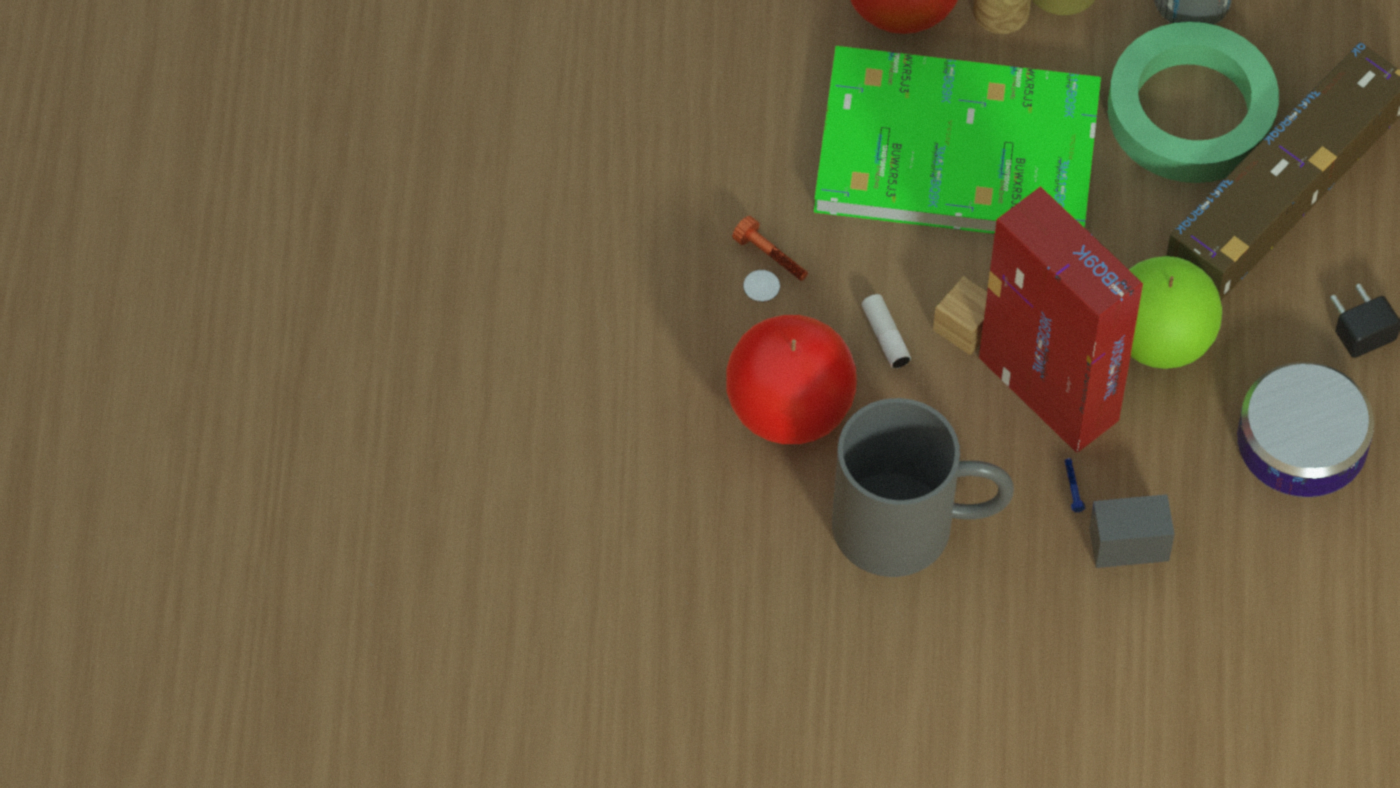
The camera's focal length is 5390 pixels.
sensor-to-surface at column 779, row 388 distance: 3.41 meters.
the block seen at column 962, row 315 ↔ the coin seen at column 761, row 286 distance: 0.14 meters.
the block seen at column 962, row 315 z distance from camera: 3.49 meters.
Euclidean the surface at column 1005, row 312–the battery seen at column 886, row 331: 0.10 meters.
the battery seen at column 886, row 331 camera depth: 3.50 meters.
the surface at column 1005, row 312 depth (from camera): 3.43 meters.
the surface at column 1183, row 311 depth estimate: 3.45 meters.
